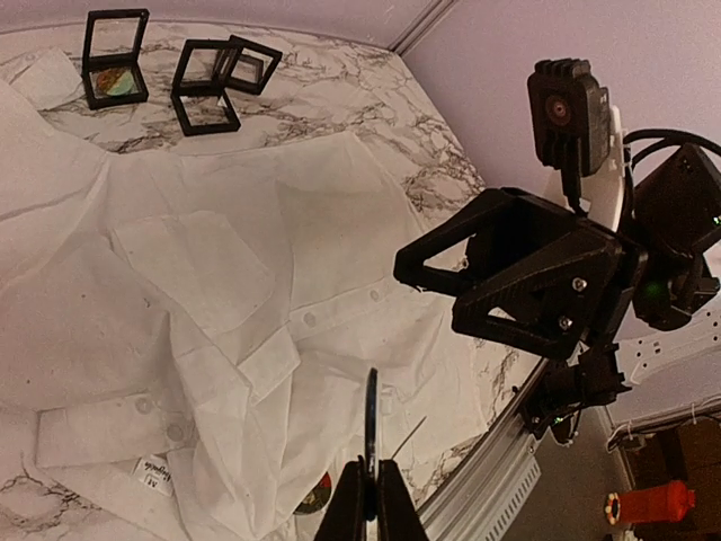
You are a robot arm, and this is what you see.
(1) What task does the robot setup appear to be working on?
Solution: It appears to be handling a white garment, perhaps to arrange or fold it.
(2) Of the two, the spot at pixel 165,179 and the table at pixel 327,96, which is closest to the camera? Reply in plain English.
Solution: Going with the spot at pixel 165,179.
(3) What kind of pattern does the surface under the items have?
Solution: The surface has a white marble pattern with dark veins.
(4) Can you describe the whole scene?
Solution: A white garment with snap-like buttons is spread over a marble-patterned tabletop, with a few small open black frames or cases near the back. A black robot gripper with a camera mounted on it reaches in from the right, and dark gripper parts show at the bottom edge.
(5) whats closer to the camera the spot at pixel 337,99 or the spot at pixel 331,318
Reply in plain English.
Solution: The spot at pixel 331,318 is closer.
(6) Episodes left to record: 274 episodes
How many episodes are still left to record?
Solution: There are 274 episodes left to record.
